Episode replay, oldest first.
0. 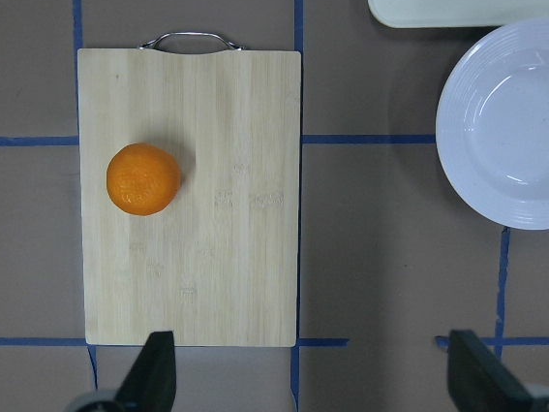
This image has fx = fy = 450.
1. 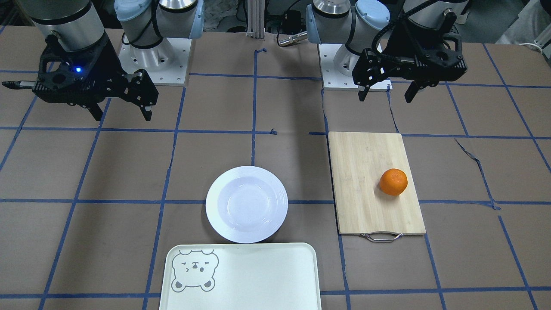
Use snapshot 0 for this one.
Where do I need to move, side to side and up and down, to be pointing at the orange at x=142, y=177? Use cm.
13.9 cm to the left / 3.0 cm up
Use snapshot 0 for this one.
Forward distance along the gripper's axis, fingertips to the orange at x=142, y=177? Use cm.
27.5 cm
